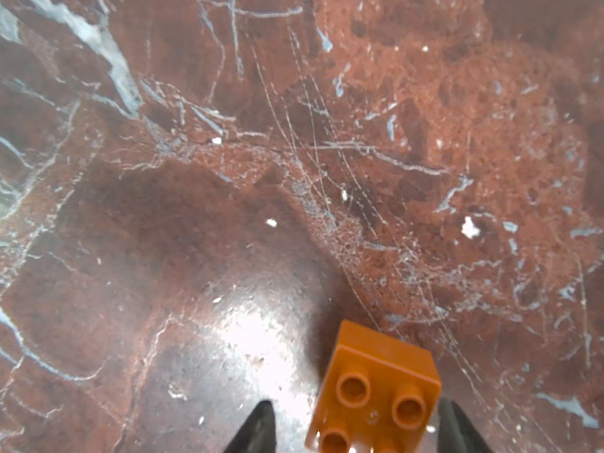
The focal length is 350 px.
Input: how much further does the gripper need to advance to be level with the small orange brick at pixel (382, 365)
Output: About 0.8 centimeters
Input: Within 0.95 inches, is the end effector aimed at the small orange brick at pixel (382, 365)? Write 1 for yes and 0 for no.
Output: 1
